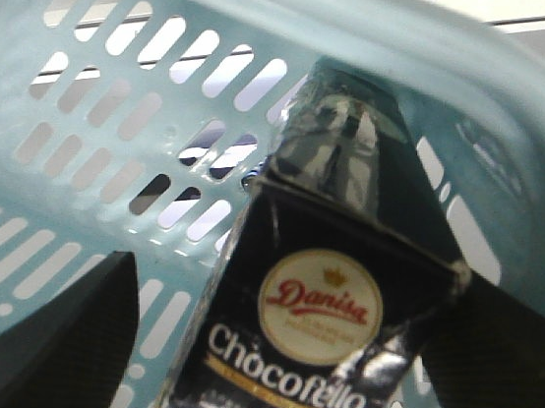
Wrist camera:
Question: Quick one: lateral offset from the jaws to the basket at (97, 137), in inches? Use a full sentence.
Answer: The side offset from the fingertips to the basket at (97, 137) works out to 3.8 in left.

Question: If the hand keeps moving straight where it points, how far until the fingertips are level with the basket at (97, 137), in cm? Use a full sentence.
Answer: Along the tool axis, the basket at (97, 137) sits beyond the tool tip by 16.0 cm.

